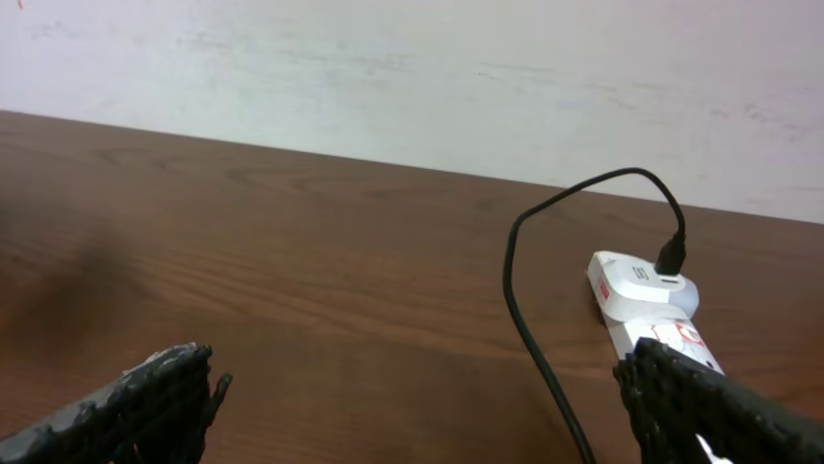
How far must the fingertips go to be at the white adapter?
28.8 cm.

